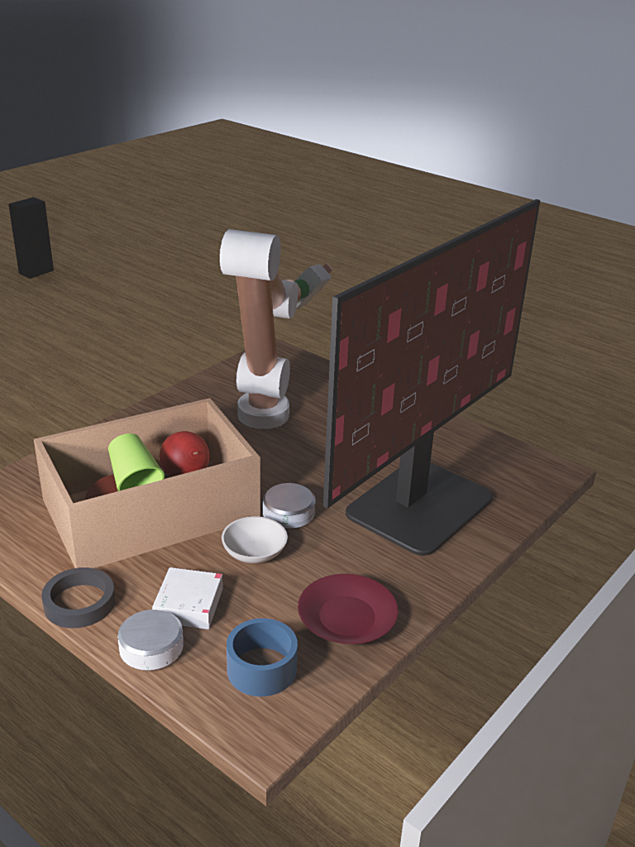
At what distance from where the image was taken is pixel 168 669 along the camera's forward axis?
3.976ft

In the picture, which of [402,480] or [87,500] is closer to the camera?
[87,500]

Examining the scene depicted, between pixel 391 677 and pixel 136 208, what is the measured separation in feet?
15.158

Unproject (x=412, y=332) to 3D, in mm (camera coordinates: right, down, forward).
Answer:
(133, -127, 1287)

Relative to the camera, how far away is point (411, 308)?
4.134 feet

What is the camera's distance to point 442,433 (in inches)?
67.97

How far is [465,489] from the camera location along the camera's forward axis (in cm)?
156.1

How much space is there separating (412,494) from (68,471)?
56.4 centimetres

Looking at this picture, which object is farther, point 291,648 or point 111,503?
point 111,503

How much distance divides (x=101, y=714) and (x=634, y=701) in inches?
51.19

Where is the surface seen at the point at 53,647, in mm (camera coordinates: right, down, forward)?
(-705, 597, 2449)

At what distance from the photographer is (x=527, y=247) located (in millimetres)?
1483

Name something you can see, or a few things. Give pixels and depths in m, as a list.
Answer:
- box [190, 596]: 1.288 m
- cup [132, 461]: 1.393 m

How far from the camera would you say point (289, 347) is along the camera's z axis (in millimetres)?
2002

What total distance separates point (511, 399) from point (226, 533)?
2421mm

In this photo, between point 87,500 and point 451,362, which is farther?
point 451,362

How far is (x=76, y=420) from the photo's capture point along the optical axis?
3.407 metres

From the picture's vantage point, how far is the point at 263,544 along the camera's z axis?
1.429 m
